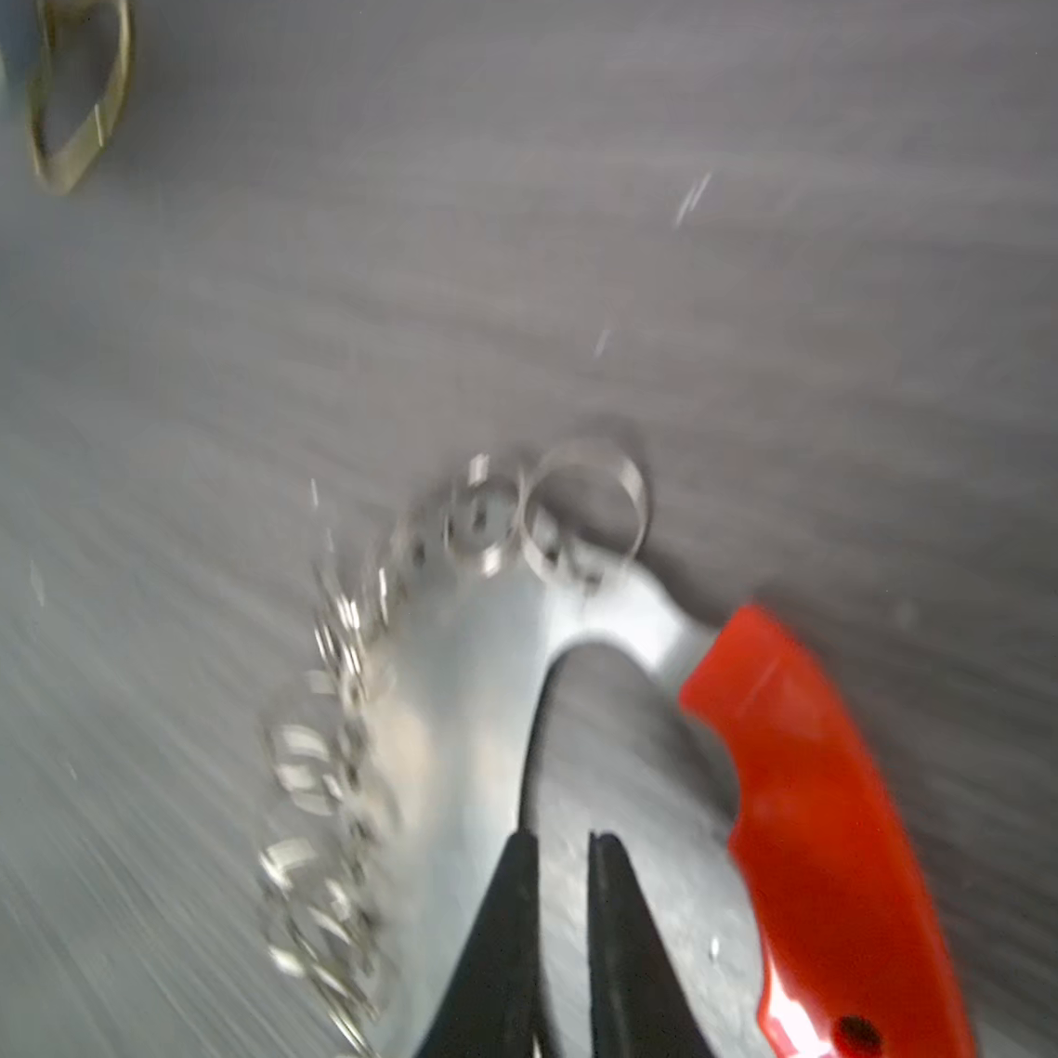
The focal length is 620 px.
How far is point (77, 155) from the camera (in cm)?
23.5
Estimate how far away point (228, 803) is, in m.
0.177
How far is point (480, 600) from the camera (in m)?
0.136
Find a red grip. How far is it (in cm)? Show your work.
Pixel: (824, 813)
Opposite edges: (739, 867), (901, 820)
Size in the image = √((901 - 739)² + (867 - 820)²) = 169 px
True size ≈ 2.5 cm
Distance = focal length × true size / size in the image = 620 × 2.5 / 169 = 9.2 cm
